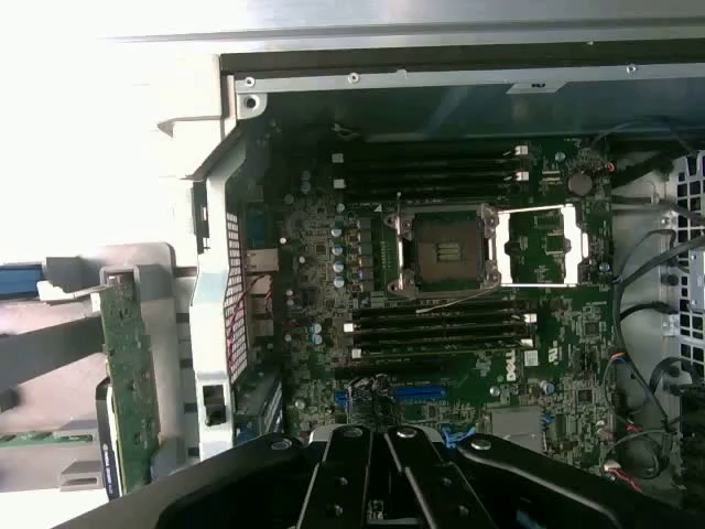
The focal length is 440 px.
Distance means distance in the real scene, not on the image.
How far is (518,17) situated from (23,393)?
1.746 feet

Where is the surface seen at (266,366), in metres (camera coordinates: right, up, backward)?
(-0.068, -0.076, -0.342)

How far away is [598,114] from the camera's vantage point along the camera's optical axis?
11.88 inches

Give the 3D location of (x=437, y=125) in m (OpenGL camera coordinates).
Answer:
(0.064, 0.107, -0.321)

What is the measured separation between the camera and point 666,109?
299 mm

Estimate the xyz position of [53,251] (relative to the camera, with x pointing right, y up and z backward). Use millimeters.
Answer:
(-256, 15, -368)

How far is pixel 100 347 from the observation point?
36.5cm

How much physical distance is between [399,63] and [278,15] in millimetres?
213

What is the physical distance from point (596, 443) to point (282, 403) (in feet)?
0.897

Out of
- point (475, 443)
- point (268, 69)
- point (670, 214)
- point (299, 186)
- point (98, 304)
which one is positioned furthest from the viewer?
point (670, 214)

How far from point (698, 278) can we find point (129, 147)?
44.8 centimetres

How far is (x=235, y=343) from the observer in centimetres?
29.1

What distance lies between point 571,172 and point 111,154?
0.391m

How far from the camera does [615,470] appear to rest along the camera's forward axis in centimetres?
37.0

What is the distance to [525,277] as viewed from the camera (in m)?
0.364

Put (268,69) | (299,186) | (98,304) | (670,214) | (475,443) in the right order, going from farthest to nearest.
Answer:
(670,214) > (299,186) > (98,304) > (268,69) > (475,443)

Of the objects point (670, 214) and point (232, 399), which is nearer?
point (232, 399)

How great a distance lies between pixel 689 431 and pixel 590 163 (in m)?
0.222

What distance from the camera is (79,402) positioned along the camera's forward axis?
1.213 ft

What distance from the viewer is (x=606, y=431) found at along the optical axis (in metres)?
0.371

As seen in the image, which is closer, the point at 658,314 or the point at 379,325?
the point at 379,325

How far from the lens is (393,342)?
35.9cm
